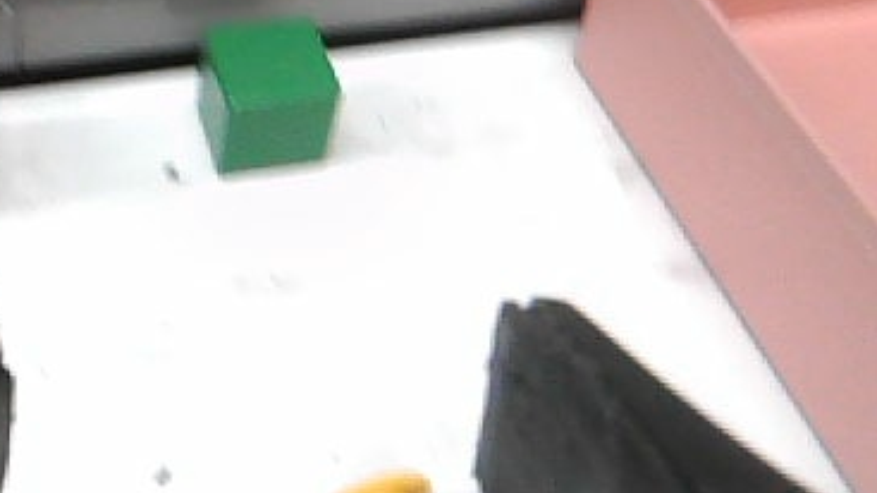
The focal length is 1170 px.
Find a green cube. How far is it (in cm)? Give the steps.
Position in the image: (266, 75)
Opposite edges: (258, 22), (279, 164)
Apparent size = √((279 − 258)² + (164 − 22)²) = 144 px
Actual size ≈ 6.1 cm
Distance from the camera = focal length × actual size ÷ apparent size = 1170 × 6.1 ÷ 144 = 49.6 cm
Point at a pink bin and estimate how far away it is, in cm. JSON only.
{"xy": [808, 44], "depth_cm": 60.0}
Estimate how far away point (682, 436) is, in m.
0.087
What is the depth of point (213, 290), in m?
0.465
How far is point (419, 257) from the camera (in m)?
0.487
